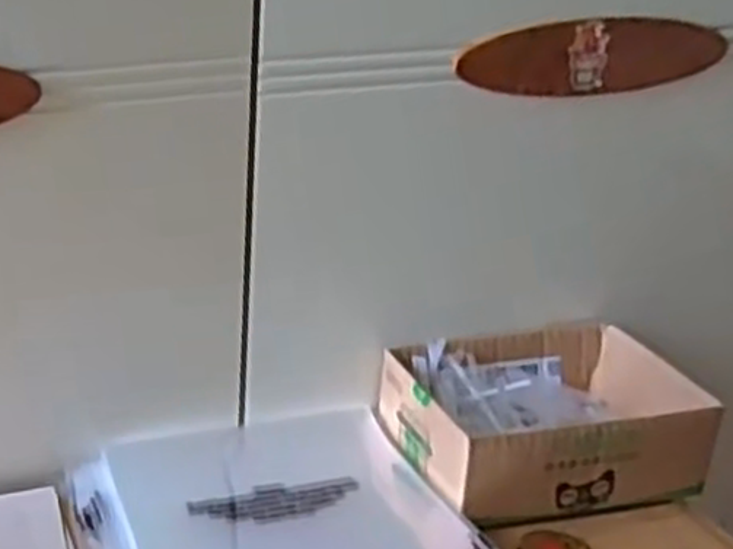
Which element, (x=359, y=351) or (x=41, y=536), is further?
(x=359, y=351)

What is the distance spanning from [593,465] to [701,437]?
7.9 cm

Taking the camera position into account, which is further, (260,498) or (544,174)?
(544,174)

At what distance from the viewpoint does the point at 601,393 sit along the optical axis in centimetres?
79.2

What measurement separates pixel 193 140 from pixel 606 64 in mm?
280

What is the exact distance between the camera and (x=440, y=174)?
73.5 cm

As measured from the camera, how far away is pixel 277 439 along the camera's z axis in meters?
0.733

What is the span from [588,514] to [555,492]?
3.4 centimetres

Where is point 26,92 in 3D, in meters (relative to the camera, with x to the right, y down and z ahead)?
(-0.191, -0.104, 0.542)

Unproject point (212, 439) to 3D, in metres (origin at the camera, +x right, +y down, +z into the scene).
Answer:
(-0.111, 0.119, 0.710)

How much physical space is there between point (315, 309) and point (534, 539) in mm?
214

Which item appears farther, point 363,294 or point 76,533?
point 363,294

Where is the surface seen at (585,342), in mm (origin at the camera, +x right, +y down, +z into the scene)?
(158, 52, 796)

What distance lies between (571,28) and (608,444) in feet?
0.876

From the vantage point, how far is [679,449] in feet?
2.309

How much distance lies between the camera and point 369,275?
74.3 cm

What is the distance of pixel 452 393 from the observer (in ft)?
2.387

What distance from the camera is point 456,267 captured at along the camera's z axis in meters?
0.754

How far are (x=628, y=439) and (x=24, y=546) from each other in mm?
392

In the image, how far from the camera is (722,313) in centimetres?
88.9

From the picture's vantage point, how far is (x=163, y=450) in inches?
27.07
